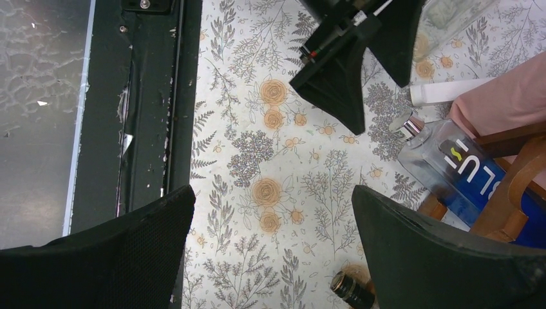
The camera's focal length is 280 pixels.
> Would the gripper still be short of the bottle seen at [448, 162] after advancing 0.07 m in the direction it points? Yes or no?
Yes.
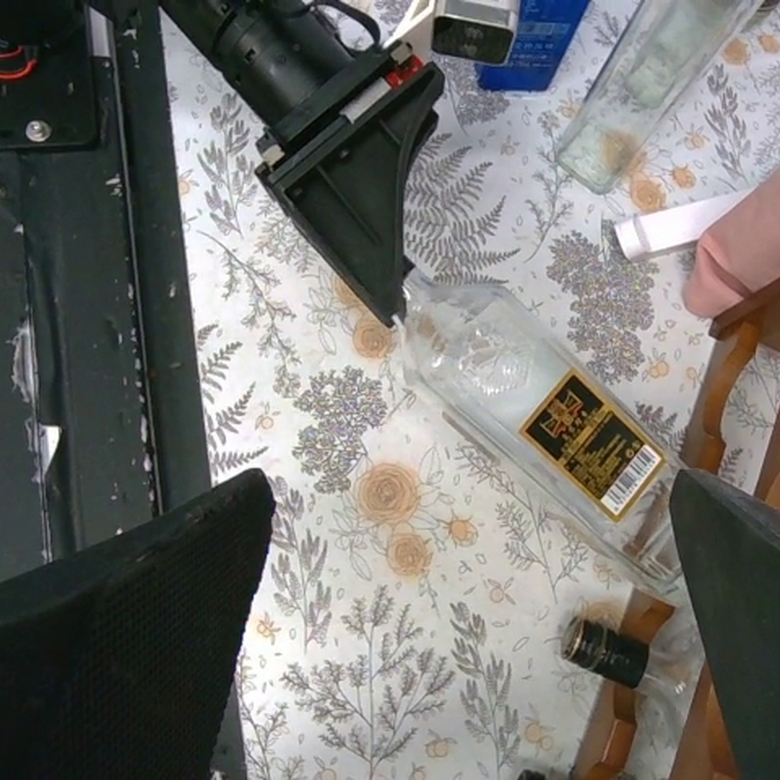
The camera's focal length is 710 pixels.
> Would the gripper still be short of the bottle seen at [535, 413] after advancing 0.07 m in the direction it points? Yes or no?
Yes.
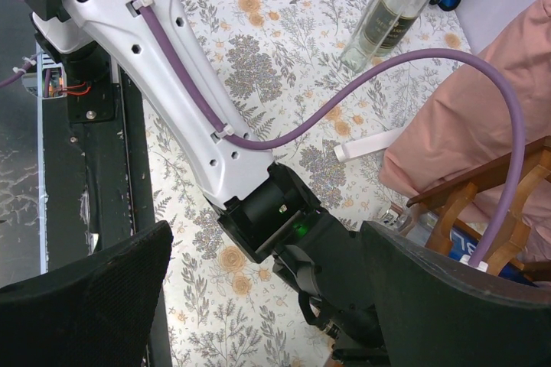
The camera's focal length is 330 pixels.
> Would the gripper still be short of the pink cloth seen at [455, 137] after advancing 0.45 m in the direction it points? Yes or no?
No.
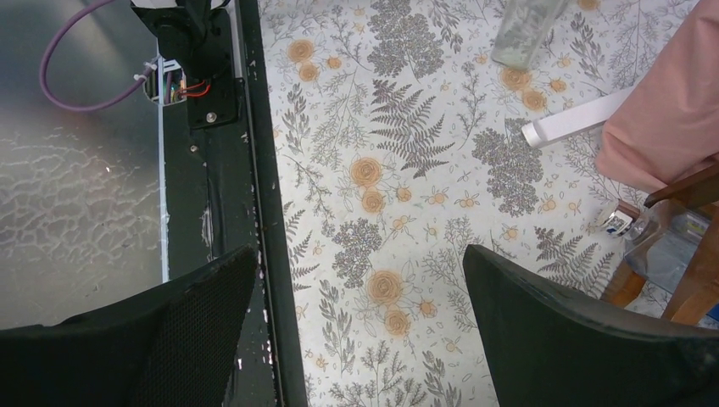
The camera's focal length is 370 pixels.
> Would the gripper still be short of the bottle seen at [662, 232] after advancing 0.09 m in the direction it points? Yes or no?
Yes.
